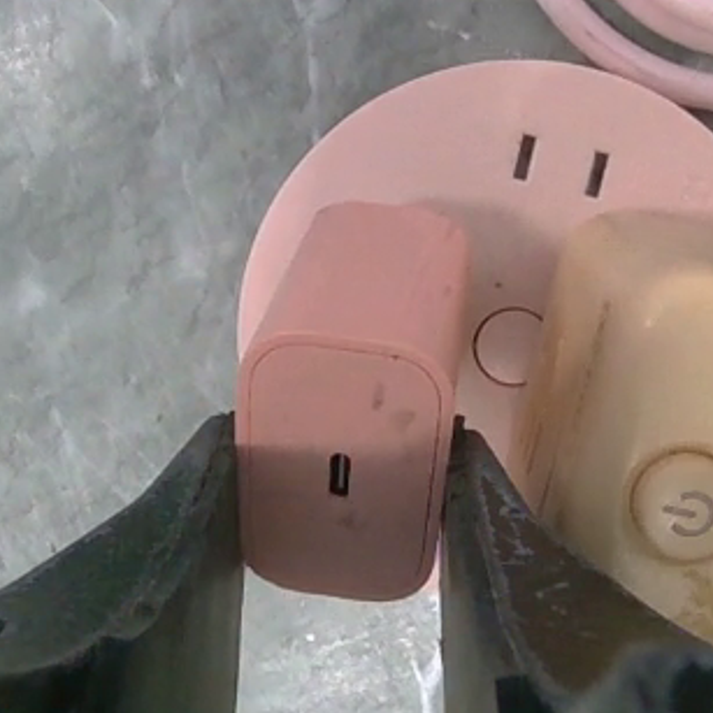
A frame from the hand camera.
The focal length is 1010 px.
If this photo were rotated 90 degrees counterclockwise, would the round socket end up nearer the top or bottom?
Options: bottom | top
top
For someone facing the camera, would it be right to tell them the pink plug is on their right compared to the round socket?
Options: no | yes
yes
